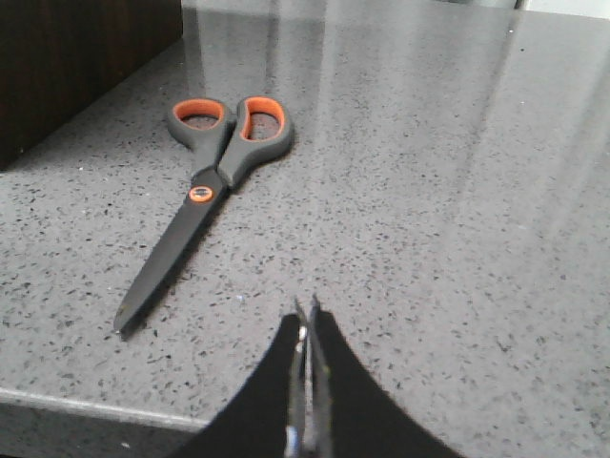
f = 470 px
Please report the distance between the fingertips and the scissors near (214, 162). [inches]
about 6.0 inches

